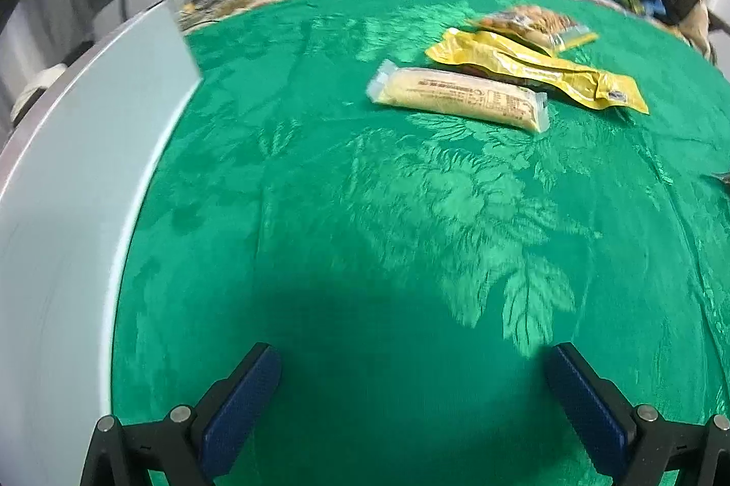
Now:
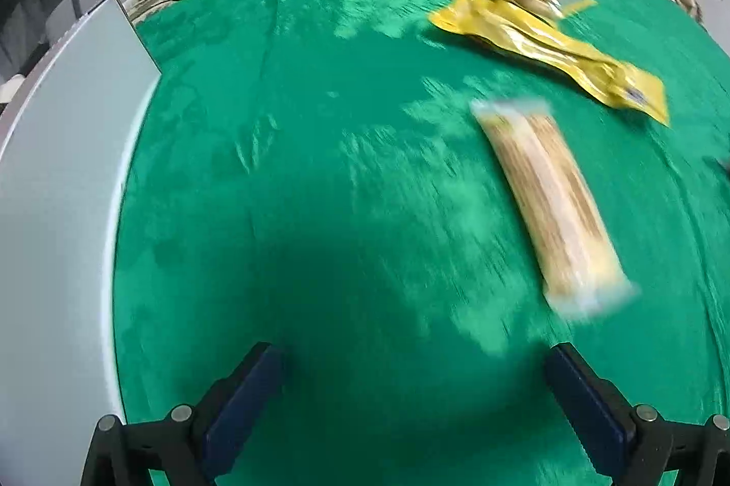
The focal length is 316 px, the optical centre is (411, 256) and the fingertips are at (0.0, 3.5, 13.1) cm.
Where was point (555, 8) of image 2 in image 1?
[556, 41]
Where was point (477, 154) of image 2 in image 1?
[468, 154]
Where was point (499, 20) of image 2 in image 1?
[489, 49]
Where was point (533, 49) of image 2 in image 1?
[523, 70]
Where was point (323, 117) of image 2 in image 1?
[337, 119]
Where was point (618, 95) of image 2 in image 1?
[601, 98]
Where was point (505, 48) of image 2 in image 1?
[497, 72]
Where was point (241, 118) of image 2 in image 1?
[267, 116]
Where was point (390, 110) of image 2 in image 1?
[395, 118]
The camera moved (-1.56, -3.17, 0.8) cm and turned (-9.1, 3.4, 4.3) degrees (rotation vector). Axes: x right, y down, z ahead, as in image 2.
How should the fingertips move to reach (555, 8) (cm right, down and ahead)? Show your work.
In image 1: (556, 41)
Lens distortion: too large to triangulate
Depth by eye: about 17.6 cm
Right of the camera: about 11.7 cm
Down from the camera: about -20.0 cm
Offset = (right, down, depth) - fingertips = (11.7, -20.0, 17.6) - (0.0, 3.5, 13.1) = (11.7, -23.5, 4.5) cm
Would the fingertips close on that exact spot? no
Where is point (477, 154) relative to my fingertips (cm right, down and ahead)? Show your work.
In image 1: (468, 154)
Lens distortion: small
Without the rotation = (468, 154) rotated by (9.1, -3.4, -4.3) degrees = (442, 93)
Shift in y = 93 - 154 = -61 px
Pixels from centre = 93 - 256 = -163 px
Depth = (focal length * move down - pixels from centre * move ahead) / shift = (316 * (-3.17) - (-163) * 0.8) / (-61) = (-1001.72 - (-130.4)) / (-61) = -871.32 / (-61) = 14.3 cm
Right of the camera: about 3.1 cm
Down from the camera: about -4.8 cm
Offset = (right, down, depth) - fingertips = (3.1, -4.8, 14.3) - (0.0, 3.5, 13.1) = (3.1, -8.3, 1.2) cm
Would the fingertips close on that exact spot? no
